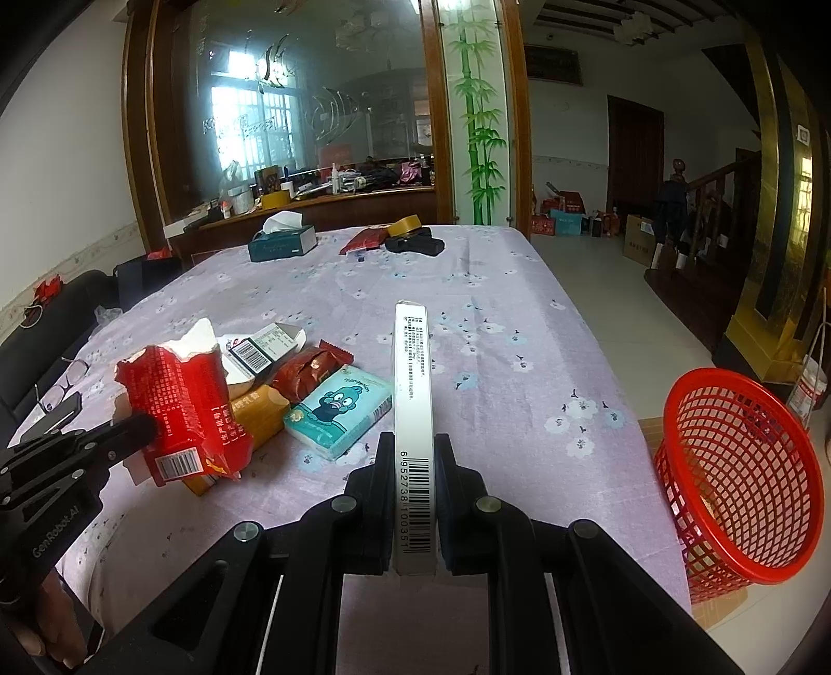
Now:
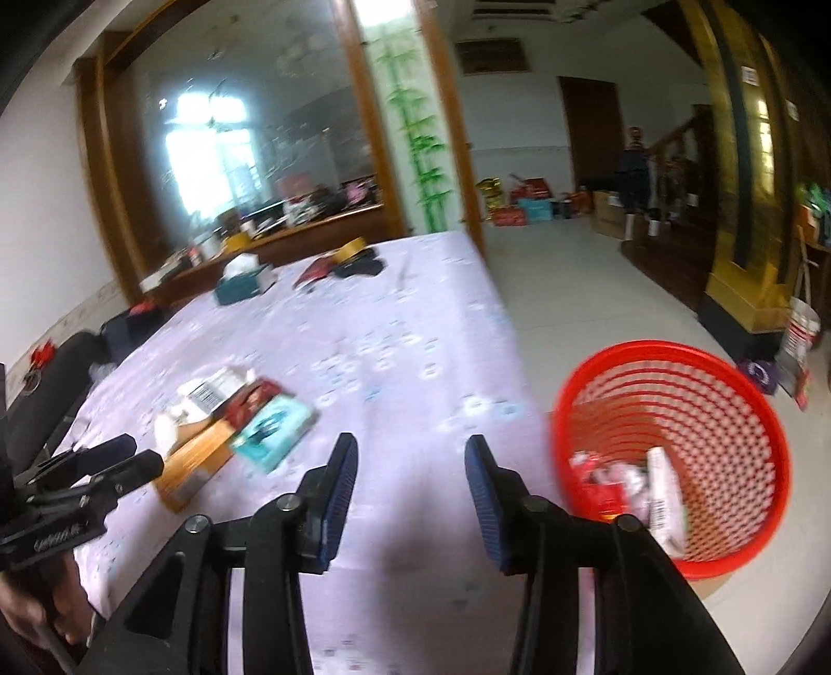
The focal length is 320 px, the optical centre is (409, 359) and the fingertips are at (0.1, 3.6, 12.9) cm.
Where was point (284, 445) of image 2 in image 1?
[361, 426]
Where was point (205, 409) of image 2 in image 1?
[248, 370]
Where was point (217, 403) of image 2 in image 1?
[262, 364]
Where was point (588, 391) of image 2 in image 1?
[678, 408]
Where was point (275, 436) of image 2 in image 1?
[350, 415]
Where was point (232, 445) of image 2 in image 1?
[286, 419]
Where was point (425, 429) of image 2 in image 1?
[531, 427]
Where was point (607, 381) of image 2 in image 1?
[689, 402]
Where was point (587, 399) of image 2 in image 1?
[677, 415]
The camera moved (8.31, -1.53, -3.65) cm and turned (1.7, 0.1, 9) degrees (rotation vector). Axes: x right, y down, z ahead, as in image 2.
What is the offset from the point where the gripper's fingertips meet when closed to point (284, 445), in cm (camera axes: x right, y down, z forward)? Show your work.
Match in image 1: (361, 426)
Lens distortion: too large to triangulate
Depth by eye ≈ 25.6 cm
Right of the camera ≈ -10.9 cm
Down from the camera ≈ 7.4 cm
From the fingertips = (right, down, depth) - fingertips = (-10.9, 7.4, 25.6) - (0.1, 3.6, 12.9) = (-11.0, 3.8, 12.7) cm
Between the fingers? no
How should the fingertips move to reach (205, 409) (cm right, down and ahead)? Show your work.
Match in image 1: (248, 370)
Lens distortion: too large to triangulate
Depth by eye ≈ 27.5 cm
Right of the camera ≈ -20.9 cm
Down from the camera ≈ 5.2 cm
From the fingertips = (right, down, depth) - fingertips = (-20.9, 5.2, 27.5) - (0.1, 3.6, 12.9) = (-21.0, 1.6, 14.6) cm
Between the fingers? no
